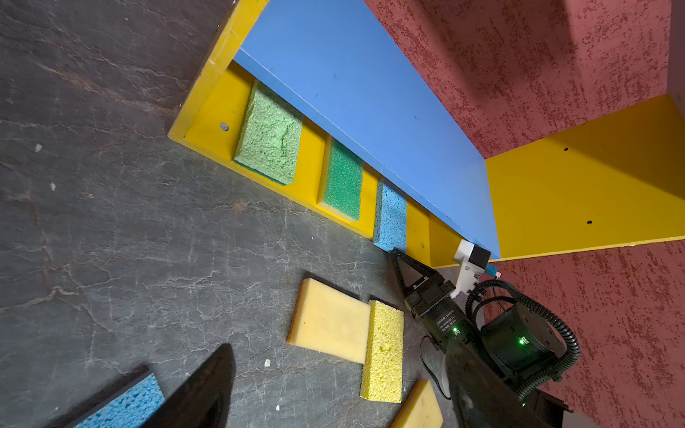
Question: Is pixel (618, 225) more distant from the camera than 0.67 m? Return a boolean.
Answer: false

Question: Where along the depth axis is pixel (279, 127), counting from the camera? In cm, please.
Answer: 32.2

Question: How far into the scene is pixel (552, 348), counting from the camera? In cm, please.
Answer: 29.4

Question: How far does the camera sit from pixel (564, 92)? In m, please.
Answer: 0.556

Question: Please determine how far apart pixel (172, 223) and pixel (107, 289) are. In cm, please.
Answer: 6.7

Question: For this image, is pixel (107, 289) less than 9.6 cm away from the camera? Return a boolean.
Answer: false

